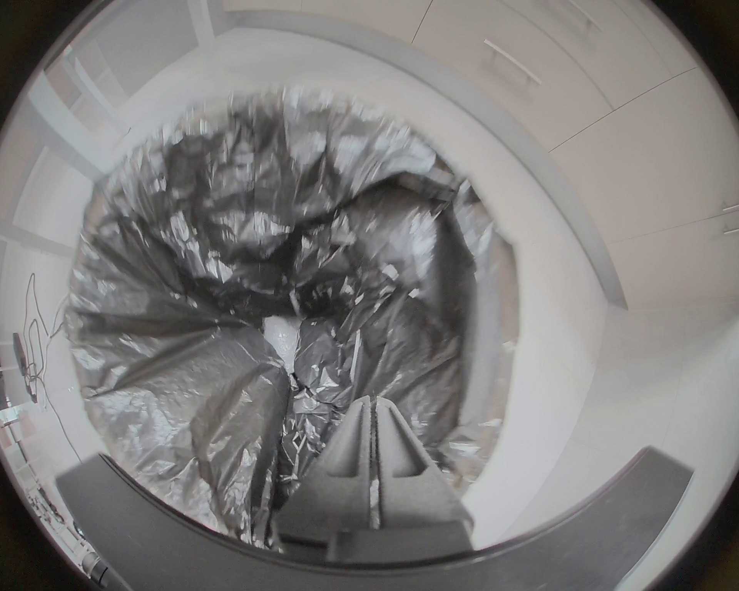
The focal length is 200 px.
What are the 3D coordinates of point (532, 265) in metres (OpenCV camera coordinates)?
(0.424, -0.080, 0.423)

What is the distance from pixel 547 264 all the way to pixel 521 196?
0.207 metres

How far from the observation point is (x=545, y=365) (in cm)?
41.9

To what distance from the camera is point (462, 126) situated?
1.339 feet

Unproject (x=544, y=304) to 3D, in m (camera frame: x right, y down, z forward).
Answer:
(0.470, 0.024, 0.426)

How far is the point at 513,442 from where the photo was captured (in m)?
0.383

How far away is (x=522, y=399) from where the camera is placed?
15.42 inches

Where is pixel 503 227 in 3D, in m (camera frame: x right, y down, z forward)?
(0.320, -0.163, 0.405)

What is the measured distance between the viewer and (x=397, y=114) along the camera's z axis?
36.3cm

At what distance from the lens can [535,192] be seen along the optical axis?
18.02 inches

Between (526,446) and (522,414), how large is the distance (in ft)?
0.480

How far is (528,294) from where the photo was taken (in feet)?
1.351

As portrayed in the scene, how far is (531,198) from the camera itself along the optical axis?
0.448m

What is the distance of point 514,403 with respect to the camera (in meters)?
0.384
